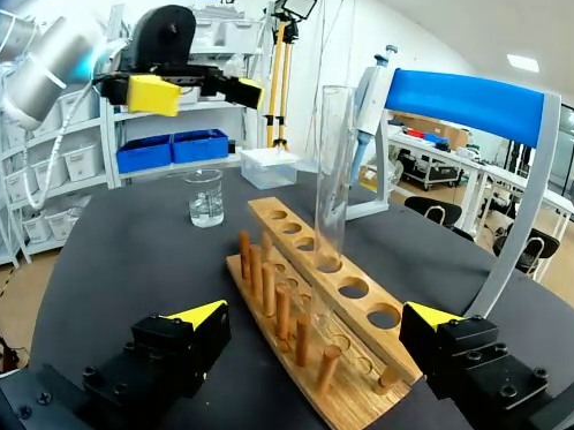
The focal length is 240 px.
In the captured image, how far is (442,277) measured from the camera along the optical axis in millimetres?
278

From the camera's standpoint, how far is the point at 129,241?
1.125ft

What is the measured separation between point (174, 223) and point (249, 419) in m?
0.347

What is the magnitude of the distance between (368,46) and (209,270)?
326.6 centimetres

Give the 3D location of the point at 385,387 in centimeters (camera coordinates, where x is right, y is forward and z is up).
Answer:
(6.7, 13.2, -12.5)

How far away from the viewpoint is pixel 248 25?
1.379 meters

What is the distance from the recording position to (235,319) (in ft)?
0.749

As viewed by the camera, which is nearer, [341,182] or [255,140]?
[341,182]

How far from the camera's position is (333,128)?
5.16 inches

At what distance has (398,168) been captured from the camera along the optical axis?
2.839 meters

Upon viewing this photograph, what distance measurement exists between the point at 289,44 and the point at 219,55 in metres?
0.596

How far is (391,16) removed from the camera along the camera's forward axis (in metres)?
2.317

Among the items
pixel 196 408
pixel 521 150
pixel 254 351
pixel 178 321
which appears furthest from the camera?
pixel 521 150

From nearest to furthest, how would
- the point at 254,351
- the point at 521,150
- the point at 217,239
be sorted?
the point at 254,351 < the point at 217,239 < the point at 521,150

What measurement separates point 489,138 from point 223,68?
18.623 feet

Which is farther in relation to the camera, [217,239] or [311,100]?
[311,100]

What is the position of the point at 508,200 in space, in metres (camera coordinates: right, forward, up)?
(2.771, 2.110, 0.211)

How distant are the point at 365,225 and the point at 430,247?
12.0cm

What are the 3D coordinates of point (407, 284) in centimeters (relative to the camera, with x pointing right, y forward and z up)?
(15.0, 27.1, -8.8)

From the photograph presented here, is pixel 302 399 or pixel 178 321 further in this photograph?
pixel 302 399

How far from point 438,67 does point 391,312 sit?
4.750m

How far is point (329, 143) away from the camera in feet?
0.446

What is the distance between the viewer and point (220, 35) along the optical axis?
4.609ft
